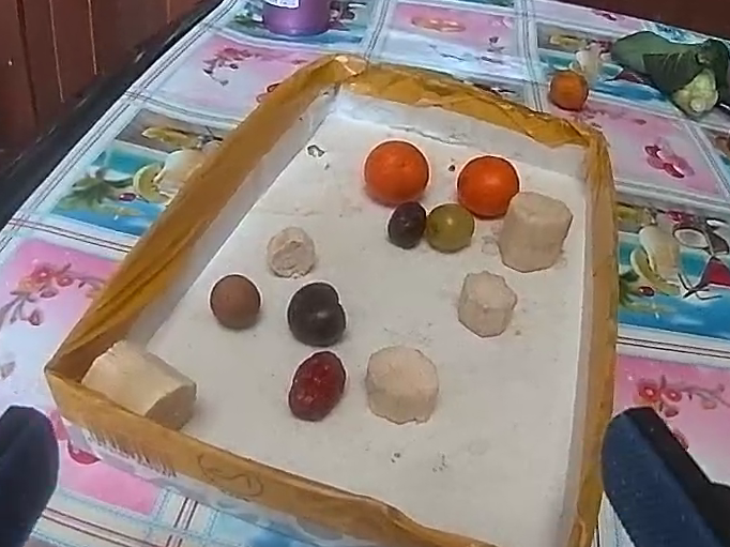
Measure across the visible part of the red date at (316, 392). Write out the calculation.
True size ≈ 2.9 cm
Endpoints: (308, 421), (328, 351)
Apparent size = √((328 − 308)² + (421 − 351)²) = 73 px
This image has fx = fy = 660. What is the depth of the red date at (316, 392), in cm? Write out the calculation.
Distance = focal length × true size ÷ apparent size = 660 × 2.9 ÷ 73 = 26.2 cm
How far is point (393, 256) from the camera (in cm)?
33.1
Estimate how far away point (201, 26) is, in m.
0.56
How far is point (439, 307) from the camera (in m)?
0.30
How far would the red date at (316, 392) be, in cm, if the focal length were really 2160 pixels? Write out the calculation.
Distance = focal length × true size ÷ apparent size = 2160 × 2.9 ÷ 73 = 85.8 cm
